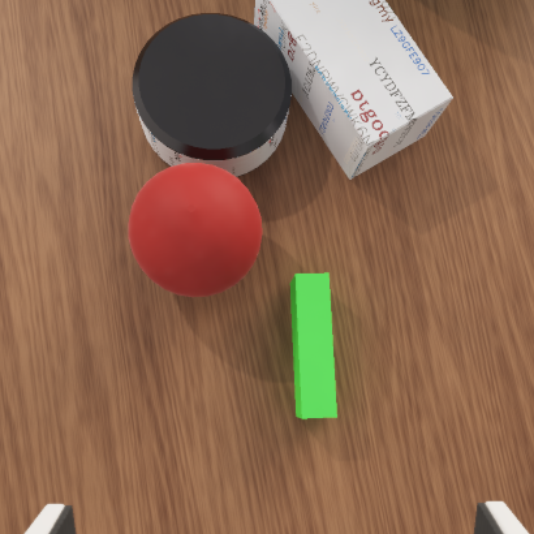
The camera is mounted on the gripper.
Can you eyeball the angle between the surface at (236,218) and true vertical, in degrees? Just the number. 52
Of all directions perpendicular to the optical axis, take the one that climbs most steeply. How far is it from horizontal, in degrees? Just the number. 14
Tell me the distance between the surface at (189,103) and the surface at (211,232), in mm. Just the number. 84
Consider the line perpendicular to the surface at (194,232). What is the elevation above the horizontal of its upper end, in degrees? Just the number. 70
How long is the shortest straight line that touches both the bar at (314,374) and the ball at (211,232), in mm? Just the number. 22
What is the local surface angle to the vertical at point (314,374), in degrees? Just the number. 90
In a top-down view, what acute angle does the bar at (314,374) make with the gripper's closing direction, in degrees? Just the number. 88
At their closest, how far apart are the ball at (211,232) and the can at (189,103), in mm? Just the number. 7
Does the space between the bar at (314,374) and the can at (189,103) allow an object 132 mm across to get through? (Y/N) N.
